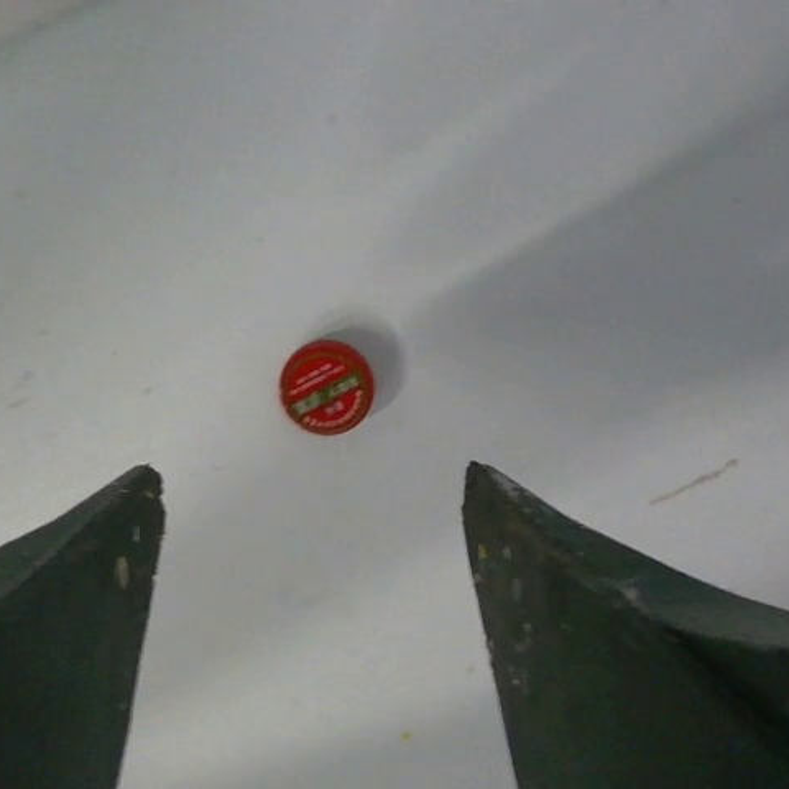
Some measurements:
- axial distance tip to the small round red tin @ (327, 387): 1.6in
